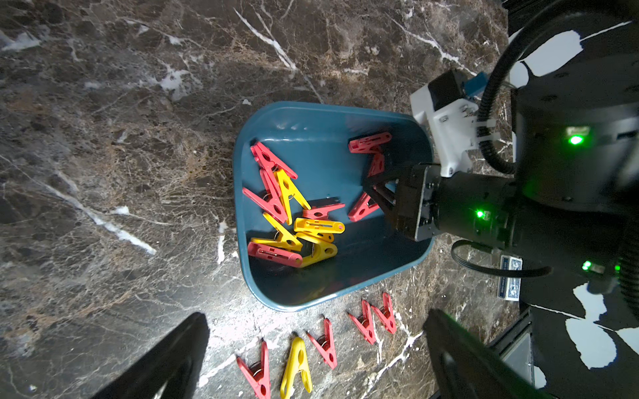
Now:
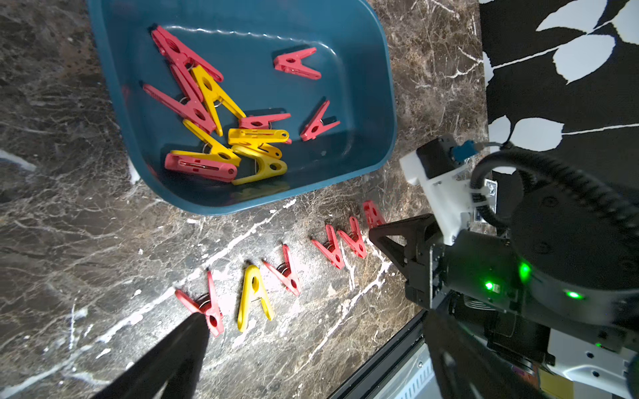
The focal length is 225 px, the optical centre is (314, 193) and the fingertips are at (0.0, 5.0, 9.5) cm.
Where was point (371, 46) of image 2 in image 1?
[415, 138]
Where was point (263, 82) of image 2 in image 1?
[325, 176]
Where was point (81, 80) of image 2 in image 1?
[196, 182]
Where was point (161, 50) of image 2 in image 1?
[257, 159]
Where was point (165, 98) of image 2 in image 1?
[254, 196]
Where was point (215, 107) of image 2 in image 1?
[288, 201]
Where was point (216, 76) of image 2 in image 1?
[292, 176]
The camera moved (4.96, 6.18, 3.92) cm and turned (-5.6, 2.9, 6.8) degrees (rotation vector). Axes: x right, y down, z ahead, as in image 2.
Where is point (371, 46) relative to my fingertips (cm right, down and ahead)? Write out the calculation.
Same point in image 1: (415, 138)
Lens distortion: small, but non-square pixels can throw off triangulation
Depth by eye: about 25.0 cm
Right of the camera: about 6.5 cm
Down from the camera: about -15.4 cm
Offset = (right, down, depth) - fingertips = (6.5, -15.4, 25.0) - (0.0, 5.0, 9.5) = (6.5, -20.4, 15.5) cm
Would closing now pinch that exact spot? no
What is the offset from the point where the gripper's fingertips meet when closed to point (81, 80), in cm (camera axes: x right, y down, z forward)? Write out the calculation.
Same point in image 1: (196, 182)
Lens distortion: small
Without the rotation = (196, 182) rotated by (5.6, -2.9, -6.8) degrees = (178, 175)
Disparity in x = 178 - 81 = 97 px
Pixels from centre = 178 - 314 = -136 px
Depth = (focal length * move right - pixels from centre * move ahead) / disparity = (225 * 4.96 - (-136) * 3.92) / 97 = (1116 - (-533.12)) / 97 = 1649.12 / 97 = 17.0 cm
Right of the camera: about -17.7 cm
Down from the camera: about -8.1 cm
Offset = (right, down, depth) - fingertips = (-17.7, -8.1, 17.0) - (0.0, 5.0, 9.5) = (-17.7, -13.1, 7.5) cm
Would closing now pinch that exact spot? no
